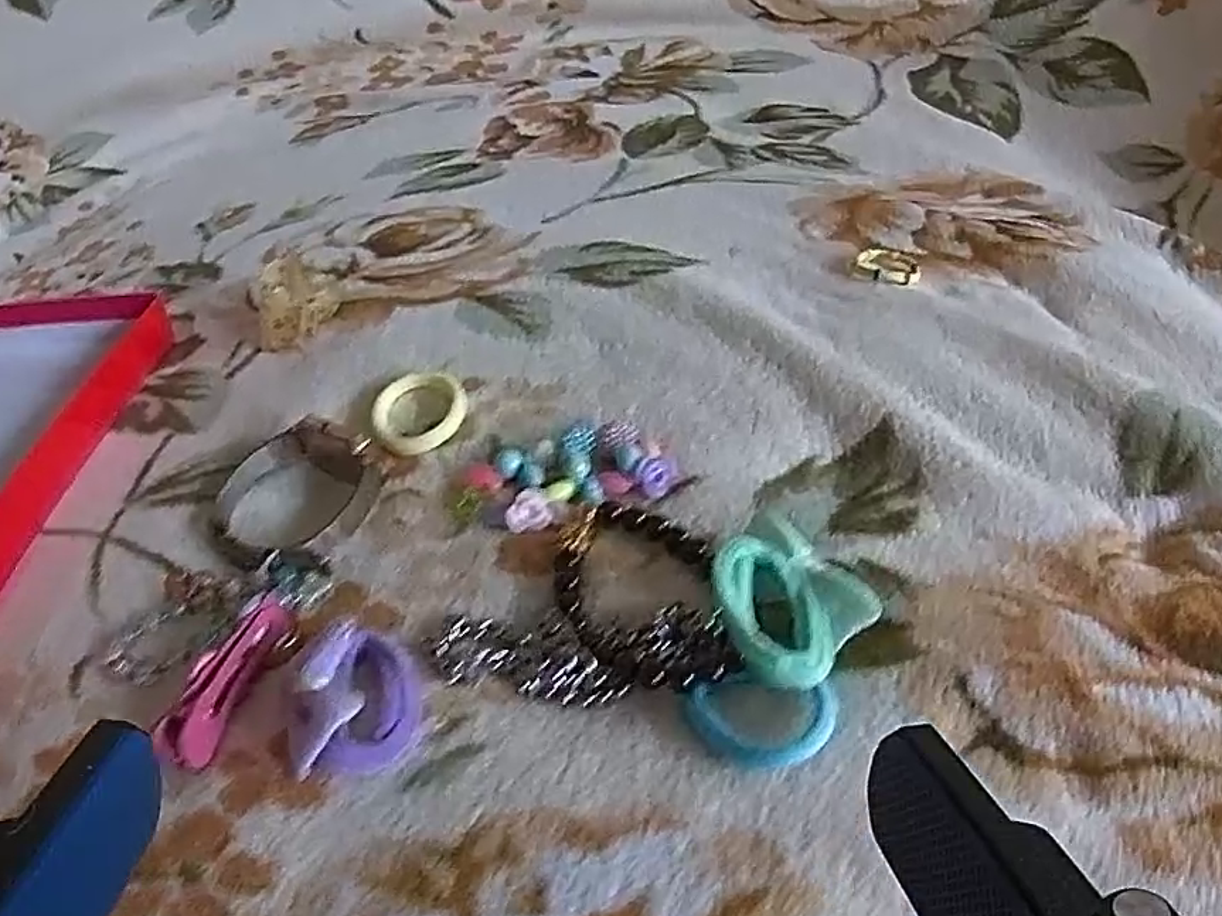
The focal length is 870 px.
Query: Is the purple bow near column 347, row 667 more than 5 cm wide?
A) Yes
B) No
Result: B
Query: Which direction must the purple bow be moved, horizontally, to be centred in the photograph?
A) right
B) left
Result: A
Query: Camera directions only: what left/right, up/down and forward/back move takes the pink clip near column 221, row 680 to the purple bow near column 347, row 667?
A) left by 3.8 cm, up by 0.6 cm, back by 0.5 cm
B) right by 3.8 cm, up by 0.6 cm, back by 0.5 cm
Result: B
